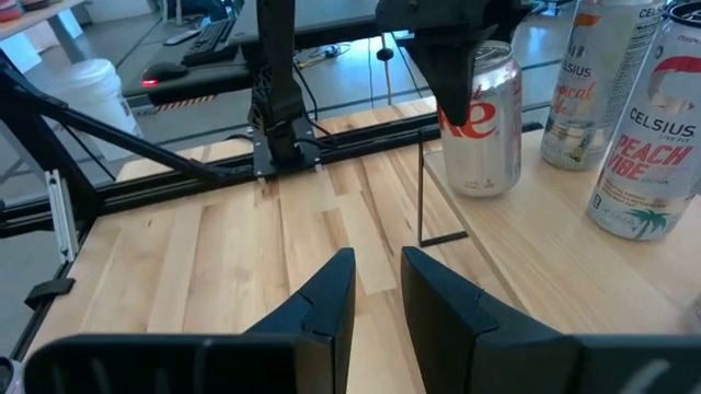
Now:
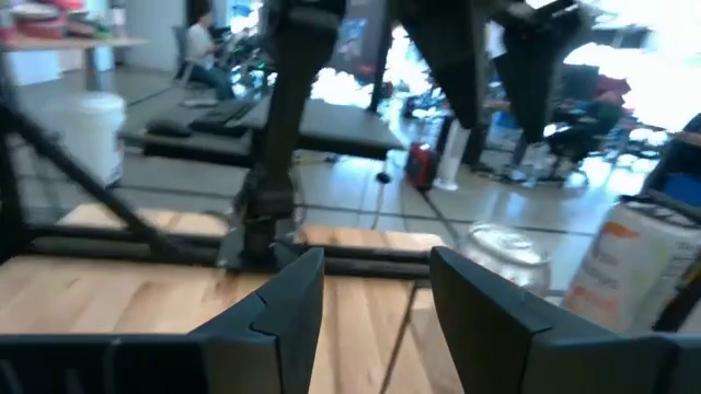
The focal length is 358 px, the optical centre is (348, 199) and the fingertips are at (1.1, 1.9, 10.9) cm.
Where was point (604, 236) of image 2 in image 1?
[574, 31]
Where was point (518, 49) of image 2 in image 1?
out of view
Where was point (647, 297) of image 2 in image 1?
[620, 73]
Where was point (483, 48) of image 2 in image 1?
out of view
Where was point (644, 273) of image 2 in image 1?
[612, 52]
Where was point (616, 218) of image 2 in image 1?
[582, 8]
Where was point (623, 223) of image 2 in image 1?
[588, 11]
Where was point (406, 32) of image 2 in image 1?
out of view
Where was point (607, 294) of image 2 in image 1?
[584, 84]
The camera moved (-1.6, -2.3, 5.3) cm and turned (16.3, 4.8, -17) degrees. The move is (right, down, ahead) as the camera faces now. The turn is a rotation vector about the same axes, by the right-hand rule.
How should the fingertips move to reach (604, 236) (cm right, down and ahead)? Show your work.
In image 1: (574, 31)
Lens distortion: small
Corrected for the turn = (574, 31) rotated by (-16.3, -4.8, 17) degrees = (543, 206)
Parallax in x = 543 − 604 = -61 px
Pixels from centre = 543 − 348 = 195 px
Depth = (focal length × move right − pixels from centre × move ahead) / parallax = (358 × (-1.6) − 195 × 5.3) / (-61) = (-572.8 − 1033.5) / (-61) = -1606.3 / (-61) = 26.3 cm
Right of the camera ≈ 19.1 cm
Down from the camera ≈ 2.8 cm
Offset = (right, down, depth) − fingertips = (19.1, 2.8, 26.3) − (1.1, 1.9, 10.9) = (18.0, 0.9, 15.4) cm
Between the fingers? no
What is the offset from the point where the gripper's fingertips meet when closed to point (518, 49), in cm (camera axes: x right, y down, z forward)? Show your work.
In image 1: out of view, so can't triangulate
Depth by eye ≈ 25.2 cm
Right of the camera ≈ 12.1 cm
Down from the camera ≈ -10.7 cm
Offset = (right, down, depth) − fingertips = (12.1, -10.7, 25.2) − (1.1, 1.9, 10.9) = (11.0, -12.6, 14.3) cm
Between the fingers? no
